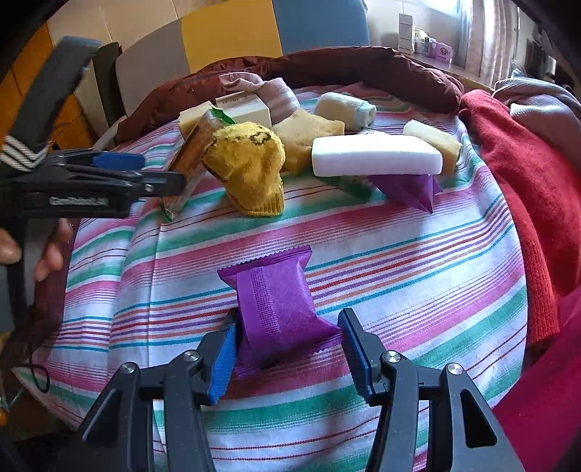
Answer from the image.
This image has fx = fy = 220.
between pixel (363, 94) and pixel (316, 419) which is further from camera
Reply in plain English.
Between pixel (363, 94) and pixel (316, 419), the more distant from the lens is pixel (363, 94).
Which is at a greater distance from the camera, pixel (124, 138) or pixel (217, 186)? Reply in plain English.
Ranking pixel (124, 138) and pixel (217, 186) by depth, the farther comes out as pixel (124, 138).
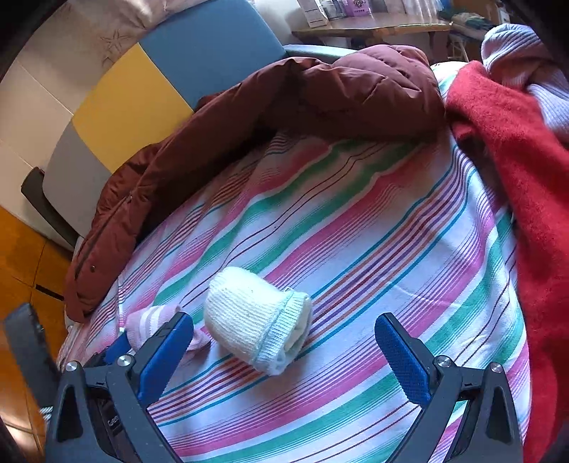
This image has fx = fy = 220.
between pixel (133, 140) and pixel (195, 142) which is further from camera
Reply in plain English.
Between pixel (133, 140) and pixel (195, 142), the more distant from the lens is pixel (133, 140).
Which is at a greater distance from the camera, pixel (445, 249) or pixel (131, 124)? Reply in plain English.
Ranking pixel (445, 249) and pixel (131, 124) by depth, the farther comes out as pixel (131, 124).
